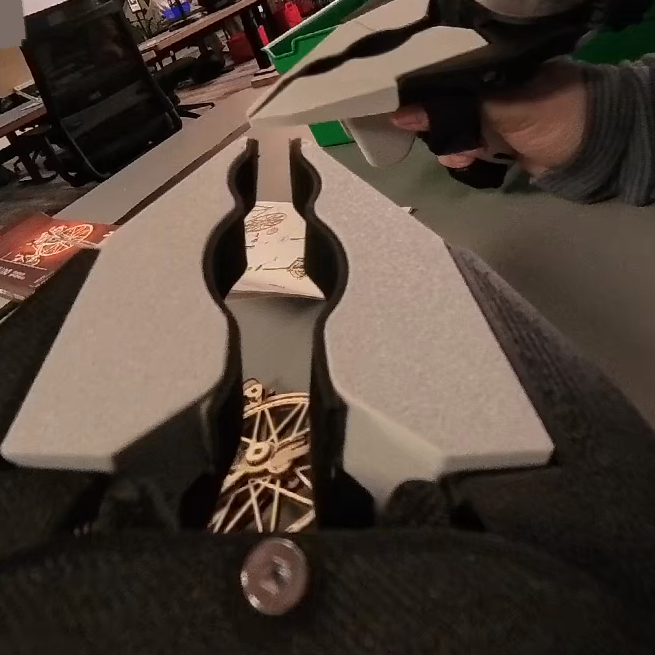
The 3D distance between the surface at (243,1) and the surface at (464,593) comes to 3498 mm.
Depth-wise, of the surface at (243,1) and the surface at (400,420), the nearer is the surface at (400,420).
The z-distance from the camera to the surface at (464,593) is 57 mm.
